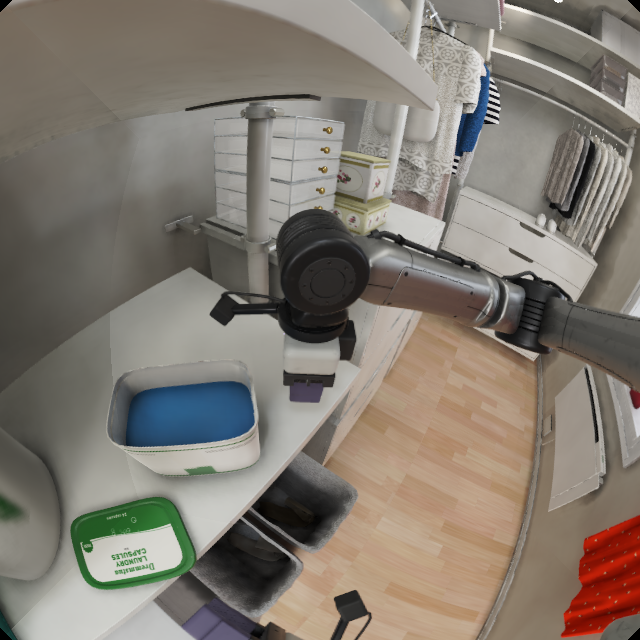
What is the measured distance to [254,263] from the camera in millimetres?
537

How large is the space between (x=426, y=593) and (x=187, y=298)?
149.1 cm

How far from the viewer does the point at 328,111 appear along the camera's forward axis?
933 mm

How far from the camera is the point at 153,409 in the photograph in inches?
10.57

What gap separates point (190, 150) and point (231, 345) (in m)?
0.572

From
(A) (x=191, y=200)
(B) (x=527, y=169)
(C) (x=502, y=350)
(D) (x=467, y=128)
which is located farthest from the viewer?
(C) (x=502, y=350)

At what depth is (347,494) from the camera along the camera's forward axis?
0.535 metres

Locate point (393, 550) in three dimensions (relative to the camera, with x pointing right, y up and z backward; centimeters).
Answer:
(33.1, -103.8, -85.8)

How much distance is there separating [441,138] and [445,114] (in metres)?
0.106

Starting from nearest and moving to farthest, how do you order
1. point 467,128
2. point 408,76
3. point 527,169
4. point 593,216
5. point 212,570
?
point 408,76 < point 212,570 < point 467,128 < point 593,216 < point 527,169

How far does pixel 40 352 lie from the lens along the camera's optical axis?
16.71 inches

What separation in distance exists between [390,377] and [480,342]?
0.992 m

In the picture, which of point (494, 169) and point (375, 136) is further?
point (494, 169)

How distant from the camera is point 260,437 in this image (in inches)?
13.40

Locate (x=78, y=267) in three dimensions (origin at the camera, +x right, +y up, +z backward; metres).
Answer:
(-0.602, 0.131, -0.465)

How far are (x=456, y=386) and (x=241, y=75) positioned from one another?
6.210ft

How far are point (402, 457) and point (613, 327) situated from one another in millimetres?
1314

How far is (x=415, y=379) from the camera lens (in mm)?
1643

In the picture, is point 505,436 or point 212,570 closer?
point 212,570

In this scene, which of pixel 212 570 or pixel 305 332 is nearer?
pixel 305 332

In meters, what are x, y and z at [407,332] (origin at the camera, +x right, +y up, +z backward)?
(0.486, -0.069, -1.431)

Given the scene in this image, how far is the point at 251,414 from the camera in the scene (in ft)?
0.945

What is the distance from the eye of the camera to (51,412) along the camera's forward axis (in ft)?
0.913
